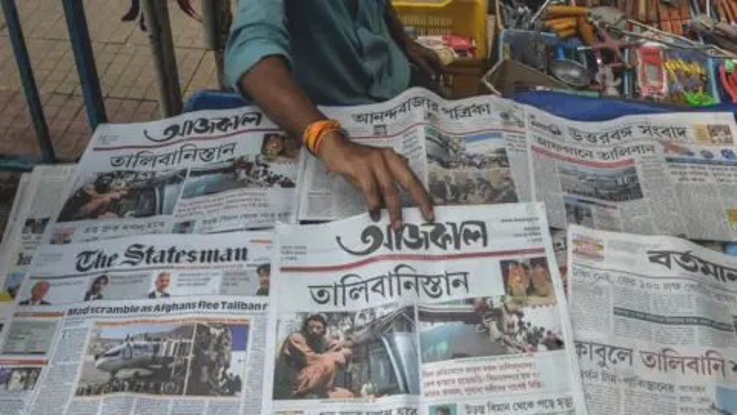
> Please verify whether the lens is less than 3 feet from the newspaper photo of bearded man at <347, 354>. Return a boolean.
false
> Please verify whether the lens is less than 10 feet from the surface at <204, 206>. Return a boolean.
true
> Please verify whether the lens is less than 2 feet from the surface at <476, 174>. Return a boolean.
false
> Please verify whether the lens is less than 10 feet from the surface at <696, 320>. Return a boolean.
true
> Please verify whether the lens is less than 4 feet from the surface at <594, 192>. Return a boolean.
false
